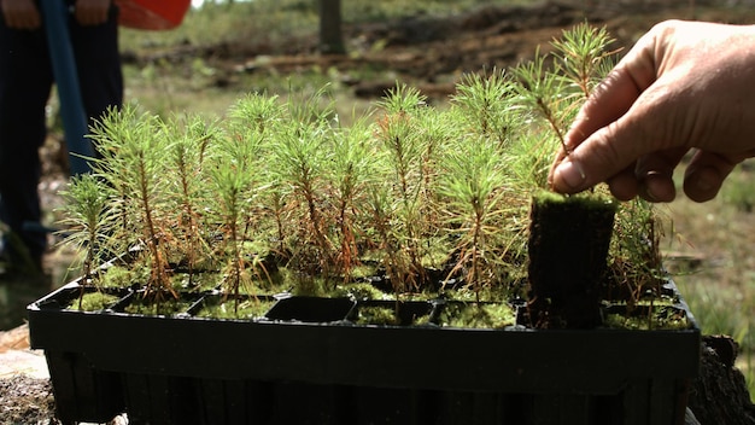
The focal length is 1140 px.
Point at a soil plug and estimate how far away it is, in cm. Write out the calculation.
Position in the image: (568, 258)
Edges: (561, 327), (574, 196)
Apparent size = √((574 - 561)² + (327 - 196)²) = 132 px
True size ≈ 7.7 cm
Depth = focal length × true size / apparent size = 1140 × 7.7 / 132 = 66.5 cm
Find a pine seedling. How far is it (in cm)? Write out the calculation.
Position in the image: (405, 168)
Edges: (398, 86), (417, 286)
Apparent size = √((417 - 398)² + (286 - 86)²) = 201 px
True size ≈ 13.9 cm
Depth = focal length × true size / apparent size = 1140 × 13.9 / 201 = 78.8 cm
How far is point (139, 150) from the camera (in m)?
0.714
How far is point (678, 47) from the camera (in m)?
0.695
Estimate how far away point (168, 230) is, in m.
0.770
